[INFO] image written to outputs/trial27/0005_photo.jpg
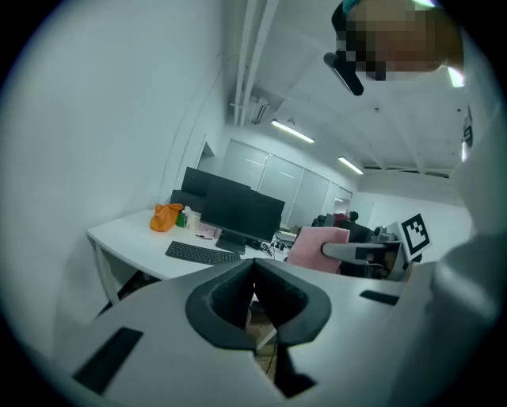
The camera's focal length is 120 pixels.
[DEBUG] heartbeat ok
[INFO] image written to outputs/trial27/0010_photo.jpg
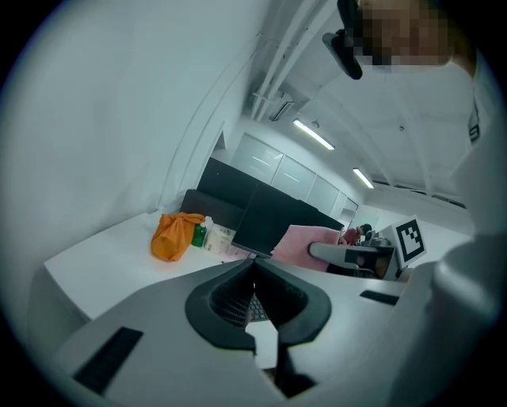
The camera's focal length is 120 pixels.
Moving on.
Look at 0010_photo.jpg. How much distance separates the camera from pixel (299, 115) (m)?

2.74 m

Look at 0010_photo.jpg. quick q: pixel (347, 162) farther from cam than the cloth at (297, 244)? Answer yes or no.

yes

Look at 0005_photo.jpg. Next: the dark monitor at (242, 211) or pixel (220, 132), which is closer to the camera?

the dark monitor at (242, 211)

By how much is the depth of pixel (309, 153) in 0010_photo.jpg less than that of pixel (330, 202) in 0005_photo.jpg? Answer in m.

0.77 m

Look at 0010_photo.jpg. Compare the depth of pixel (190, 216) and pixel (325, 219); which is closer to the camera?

pixel (190, 216)

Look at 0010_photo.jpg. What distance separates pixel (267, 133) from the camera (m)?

2.89 m

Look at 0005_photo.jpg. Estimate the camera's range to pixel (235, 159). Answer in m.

3.20 m

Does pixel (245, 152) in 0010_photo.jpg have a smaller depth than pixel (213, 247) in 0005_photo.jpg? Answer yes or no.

no

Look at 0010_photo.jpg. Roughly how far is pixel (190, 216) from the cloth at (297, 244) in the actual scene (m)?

0.47 m

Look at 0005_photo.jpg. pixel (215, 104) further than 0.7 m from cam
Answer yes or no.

yes

